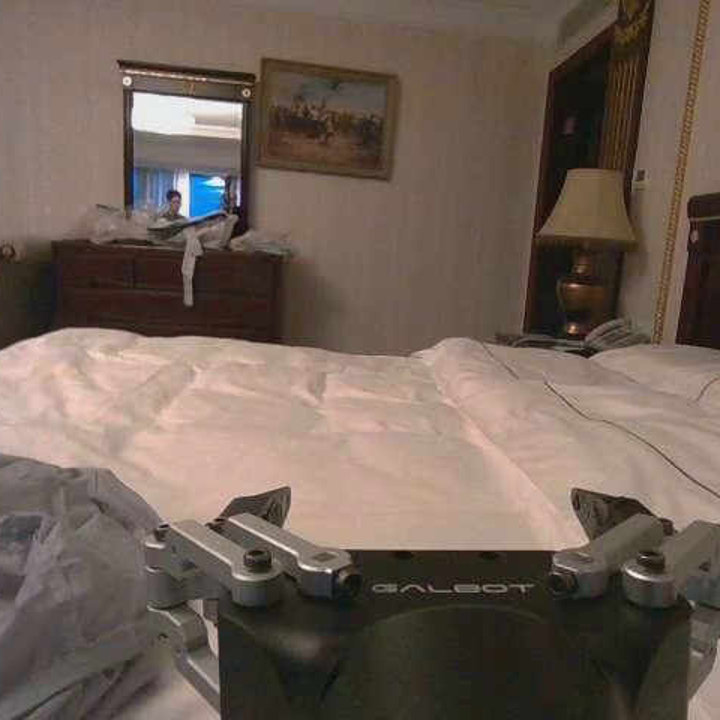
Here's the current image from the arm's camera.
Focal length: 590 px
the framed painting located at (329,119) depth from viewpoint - 140.8 in.
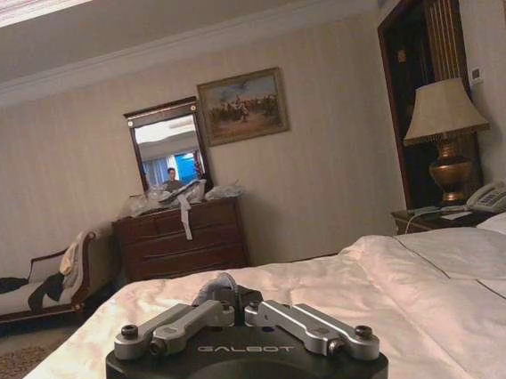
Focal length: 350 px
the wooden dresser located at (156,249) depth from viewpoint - 126.2 in.
